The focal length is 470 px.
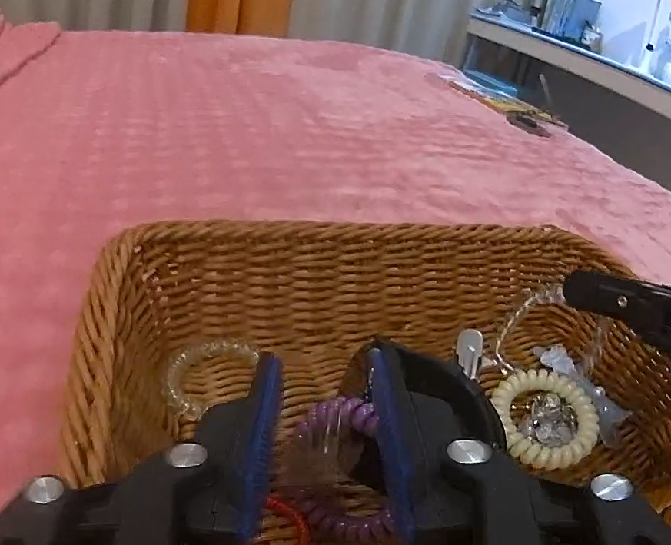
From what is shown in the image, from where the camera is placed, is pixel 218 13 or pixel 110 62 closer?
pixel 110 62

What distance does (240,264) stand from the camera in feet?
0.724

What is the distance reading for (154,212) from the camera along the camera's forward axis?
32.7cm

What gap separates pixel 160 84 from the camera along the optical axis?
2.049ft

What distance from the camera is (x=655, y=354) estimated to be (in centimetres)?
21.8

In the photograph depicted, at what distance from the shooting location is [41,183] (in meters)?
0.334

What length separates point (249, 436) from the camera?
0.086 meters

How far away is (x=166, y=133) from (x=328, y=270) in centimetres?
32.2

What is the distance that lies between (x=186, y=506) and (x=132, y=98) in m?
0.598

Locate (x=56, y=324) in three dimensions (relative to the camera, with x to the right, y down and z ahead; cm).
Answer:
(-14.7, 2.9, 21.8)

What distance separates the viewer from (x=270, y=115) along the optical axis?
56.4 centimetres

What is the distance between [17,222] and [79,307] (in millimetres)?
115

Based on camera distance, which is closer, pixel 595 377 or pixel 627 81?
pixel 595 377

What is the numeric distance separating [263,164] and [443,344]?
0.258 meters

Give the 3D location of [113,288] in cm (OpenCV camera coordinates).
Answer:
(-8.3, 0.7, 16.4)

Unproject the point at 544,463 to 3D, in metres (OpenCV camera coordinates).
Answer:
(0.090, 0.083, 0.178)

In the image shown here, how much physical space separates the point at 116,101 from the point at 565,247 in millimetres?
540

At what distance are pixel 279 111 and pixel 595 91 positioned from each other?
5.853ft

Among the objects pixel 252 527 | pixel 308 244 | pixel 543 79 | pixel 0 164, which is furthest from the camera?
pixel 543 79

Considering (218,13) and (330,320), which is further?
(218,13)

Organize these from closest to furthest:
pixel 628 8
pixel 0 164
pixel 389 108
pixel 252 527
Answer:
pixel 252 527, pixel 0 164, pixel 389 108, pixel 628 8

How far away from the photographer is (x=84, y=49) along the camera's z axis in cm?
79.1

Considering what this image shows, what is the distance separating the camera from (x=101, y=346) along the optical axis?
0.140 m
